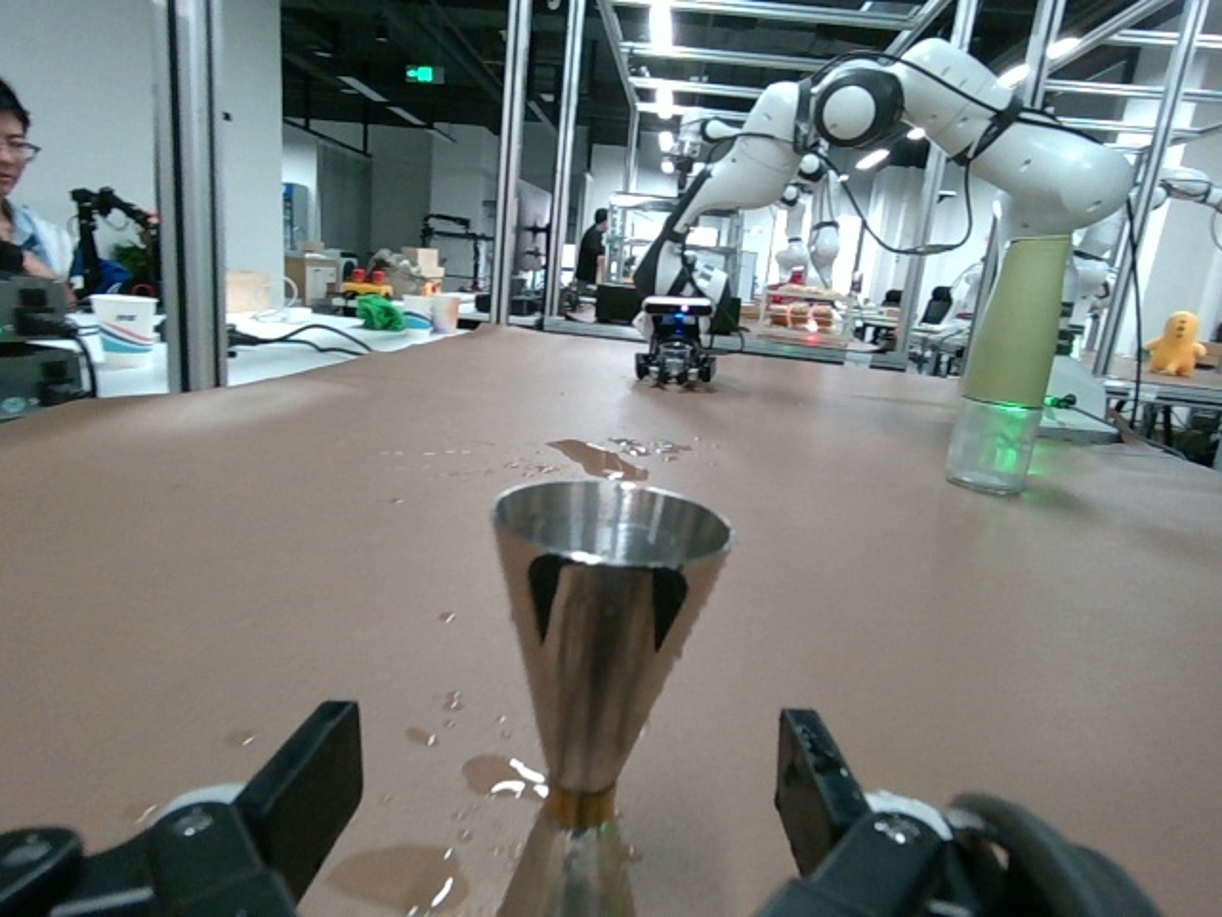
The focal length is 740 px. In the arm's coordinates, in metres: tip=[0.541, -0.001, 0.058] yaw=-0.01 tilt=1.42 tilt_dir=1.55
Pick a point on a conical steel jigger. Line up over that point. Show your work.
Conical steel jigger: pixel (608, 564)
Where the gripper would land: (569, 765)
Error right in the picture ≈ 0.005 m
Error up in the picture ≈ -0.017 m, ignoring height (the point only appears above the landing spot because of the viewpoint)
Picture right, in the arm's axes = (cos(yaw), sin(yaw)) = (cos(-0.01), sin(-0.01)) = (1.000, -0.010)
Picture up, in the arm's axes = (-sin(yaw), cos(yaw)) = (0.010, 1.000)
Move = error right × picture right + error up × picture up = 0.005 × (1.000, -0.010) + (-0.017) × (0.010, 1.000) = (0.005, -0.017) m
Goal = tip + move = (0.541, -0.001) + (0.005, -0.017) = (0.546, -0.018) m
Length of the move = √(0.005² + (-0.017)²) = 0.018 m
Lined up already (within 0.02 m)? 0.018 < 0.02, so yes
